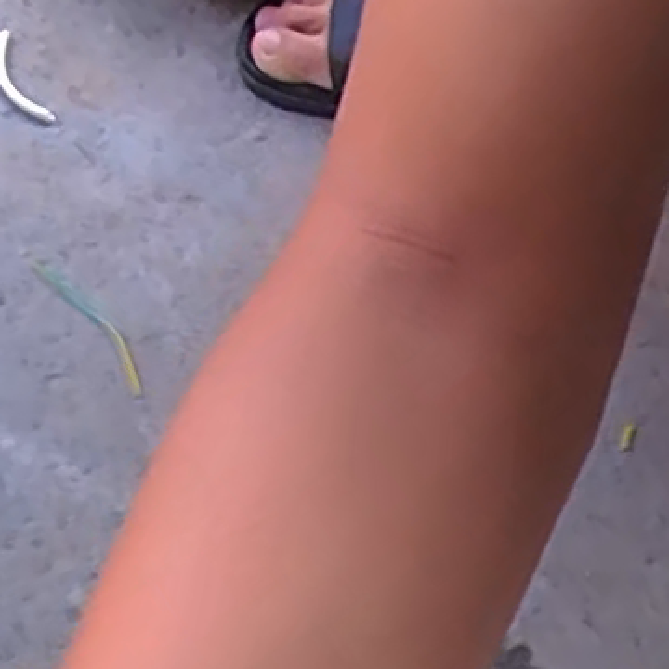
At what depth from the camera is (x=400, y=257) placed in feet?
0.808

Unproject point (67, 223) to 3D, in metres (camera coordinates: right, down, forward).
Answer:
(-0.148, -0.061, 0.596)

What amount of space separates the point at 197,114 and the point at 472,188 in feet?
1.453

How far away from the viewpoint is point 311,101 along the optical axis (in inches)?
25.26

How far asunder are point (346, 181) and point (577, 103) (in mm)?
56

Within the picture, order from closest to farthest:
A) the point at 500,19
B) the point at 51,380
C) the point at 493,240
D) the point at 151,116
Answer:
the point at 500,19 < the point at 493,240 < the point at 51,380 < the point at 151,116

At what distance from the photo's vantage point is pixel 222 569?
0.234 metres

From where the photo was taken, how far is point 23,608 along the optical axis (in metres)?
0.493

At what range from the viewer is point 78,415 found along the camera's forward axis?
1.785 feet

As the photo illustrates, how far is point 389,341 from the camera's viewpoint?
0.248 meters

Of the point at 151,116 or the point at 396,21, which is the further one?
the point at 151,116

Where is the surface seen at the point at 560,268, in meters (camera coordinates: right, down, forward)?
(0.050, -0.015, 0.248)

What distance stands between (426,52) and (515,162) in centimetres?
2.9

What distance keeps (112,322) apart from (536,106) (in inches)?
15.17

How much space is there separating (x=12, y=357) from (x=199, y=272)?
11.0 cm

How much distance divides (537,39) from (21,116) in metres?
0.476

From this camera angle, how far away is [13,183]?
23.82 inches

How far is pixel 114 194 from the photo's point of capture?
610 mm

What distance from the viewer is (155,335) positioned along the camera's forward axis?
1.857 ft

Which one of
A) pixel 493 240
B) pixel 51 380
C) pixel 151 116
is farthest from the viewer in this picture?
pixel 151 116

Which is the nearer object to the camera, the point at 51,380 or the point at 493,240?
the point at 493,240

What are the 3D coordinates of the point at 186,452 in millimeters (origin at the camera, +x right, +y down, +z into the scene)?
(-34, 27, 251)
